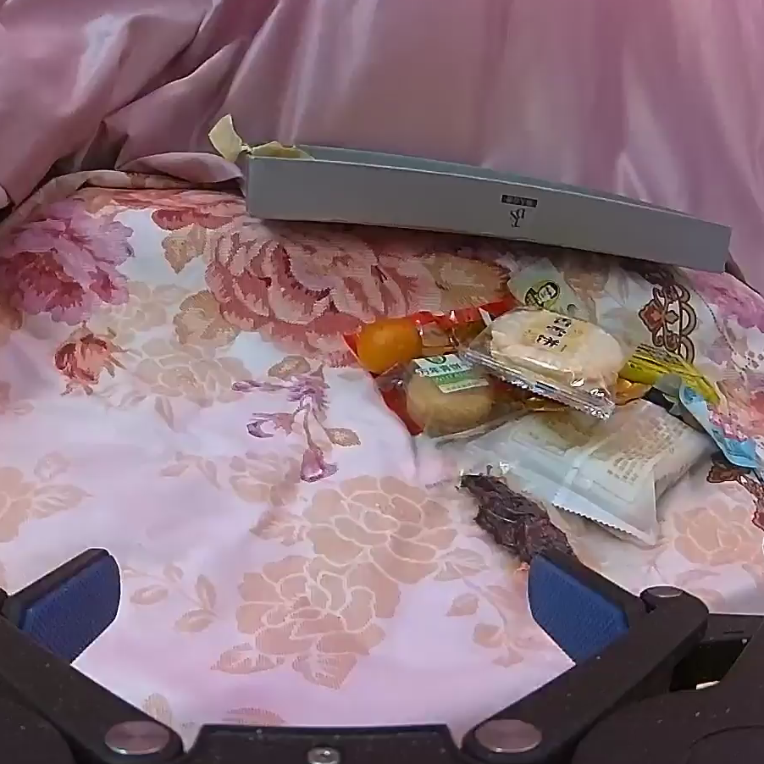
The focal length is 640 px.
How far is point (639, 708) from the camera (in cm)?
6.1
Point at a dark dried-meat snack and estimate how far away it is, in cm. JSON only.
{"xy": [521, 528], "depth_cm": 25.3}
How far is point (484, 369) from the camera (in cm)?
30.7
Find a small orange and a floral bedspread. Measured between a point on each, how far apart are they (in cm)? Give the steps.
Small orange: pixel (384, 344), depth ≈ 34.2 cm
Floral bedspread: pixel (140, 379), depth ≈ 34.0 cm
Gap across the image ≈ 13.5 cm
Depth gap = 34.2 - 34.0 = 0.2 cm
Straight-line distance = √(gap across the image² + depth gap²) = √(13.5² + 0.2²) = 13.5 cm
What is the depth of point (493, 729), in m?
0.061
